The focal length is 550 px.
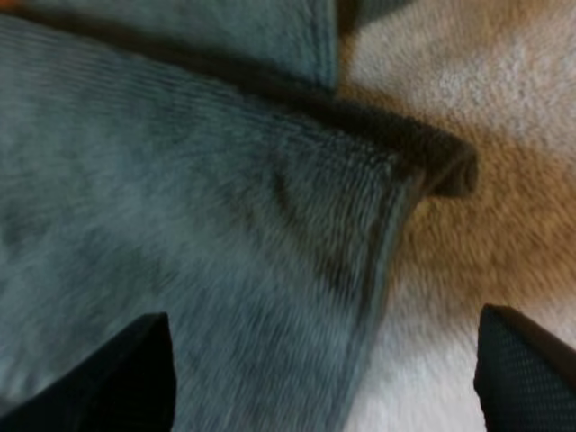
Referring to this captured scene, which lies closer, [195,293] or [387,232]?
[387,232]

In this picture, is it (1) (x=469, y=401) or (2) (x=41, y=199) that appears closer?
(1) (x=469, y=401)

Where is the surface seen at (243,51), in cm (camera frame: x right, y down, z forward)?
(-1.8, -6.2, 19.7)

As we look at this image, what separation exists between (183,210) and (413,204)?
0.267 feet

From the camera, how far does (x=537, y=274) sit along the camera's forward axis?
17.2 centimetres

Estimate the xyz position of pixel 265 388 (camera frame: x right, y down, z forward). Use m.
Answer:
(-0.010, 0.055, 0.185)

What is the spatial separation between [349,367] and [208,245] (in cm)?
6.4

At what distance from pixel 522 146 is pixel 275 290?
0.305ft

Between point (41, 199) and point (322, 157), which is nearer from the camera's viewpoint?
point (322, 157)

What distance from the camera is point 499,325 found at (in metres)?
0.10

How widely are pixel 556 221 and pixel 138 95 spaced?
0.483 ft

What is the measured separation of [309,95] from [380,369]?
9.6cm

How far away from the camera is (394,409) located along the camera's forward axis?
17.9 cm

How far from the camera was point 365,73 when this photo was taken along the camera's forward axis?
0.646ft

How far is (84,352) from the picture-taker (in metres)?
0.21

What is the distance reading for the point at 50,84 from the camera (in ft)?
0.67

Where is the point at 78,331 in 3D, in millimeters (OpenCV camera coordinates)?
(-82, 41, 211)

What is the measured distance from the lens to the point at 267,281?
0.18 metres

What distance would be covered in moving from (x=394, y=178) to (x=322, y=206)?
0.081 ft

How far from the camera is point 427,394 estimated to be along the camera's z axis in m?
0.18

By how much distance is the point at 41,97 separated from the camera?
0.21m
